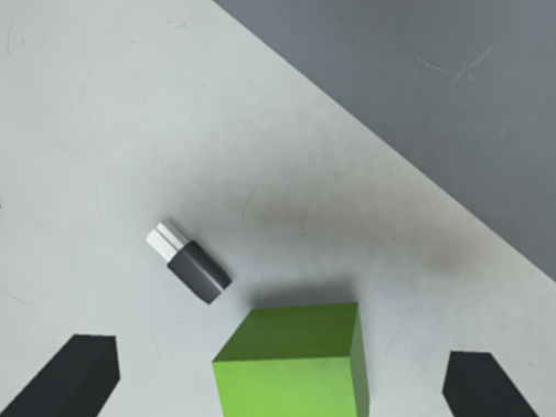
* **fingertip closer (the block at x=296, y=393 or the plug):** The block
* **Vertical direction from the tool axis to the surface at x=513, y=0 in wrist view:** Up
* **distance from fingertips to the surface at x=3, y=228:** 18.2 cm
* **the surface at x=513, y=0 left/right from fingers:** 8.2 cm right
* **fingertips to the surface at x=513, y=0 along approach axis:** 6.9 cm
